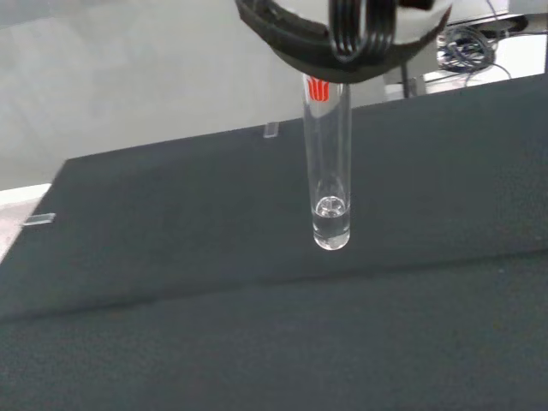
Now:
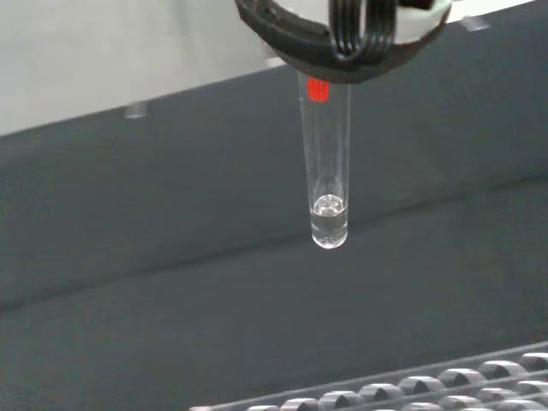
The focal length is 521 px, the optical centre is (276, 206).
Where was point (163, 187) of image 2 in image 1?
[297, 203]
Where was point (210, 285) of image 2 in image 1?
[342, 303]
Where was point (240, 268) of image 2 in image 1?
[372, 290]
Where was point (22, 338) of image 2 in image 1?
[167, 329]
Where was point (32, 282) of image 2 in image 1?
[176, 279]
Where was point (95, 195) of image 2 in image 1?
[233, 205]
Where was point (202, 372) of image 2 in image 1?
[335, 385]
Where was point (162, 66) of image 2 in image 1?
[284, 87]
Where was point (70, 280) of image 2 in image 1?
[210, 281]
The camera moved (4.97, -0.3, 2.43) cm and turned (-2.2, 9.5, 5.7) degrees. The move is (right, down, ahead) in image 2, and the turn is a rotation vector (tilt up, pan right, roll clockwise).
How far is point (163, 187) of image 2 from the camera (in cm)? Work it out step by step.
Same point in image 1: (297, 203)
Lens distortion: small
With the camera's turn undone = (297, 203) rotated by (2.2, -9.5, -5.7) degrees = (209, 185)
Parallax in x = 209 - 163 = 46 px
Pixels from centre = 209 - 276 = -67 px
Depth = (focal length · move right - pixels from centre · move ahead) / parallax = (521 · 4.97 - (-67) · 2.43) / 46 = (2589.37 - (-162.81)) / 46 = 2752.18 / 46 = 59.8 cm
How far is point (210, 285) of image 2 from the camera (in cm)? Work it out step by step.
Same point in image 1: (342, 303)
Lens distortion: small
With the camera's turn undone = (342, 303) rotated by (2.2, -9.5, -5.7) degrees = (263, 279)
Parallax in x = 263 - 210 = 53 px
Pixels from centre = 263 - 276 = -13 px
Depth = (focal length · move right - pixels from centre · move ahead) / parallax = (521 · 4.97 - (-13) · 2.43) / 53 = (2589.37 - (-31.59)) / 53 = 2620.96 / 53 = 49.5 cm
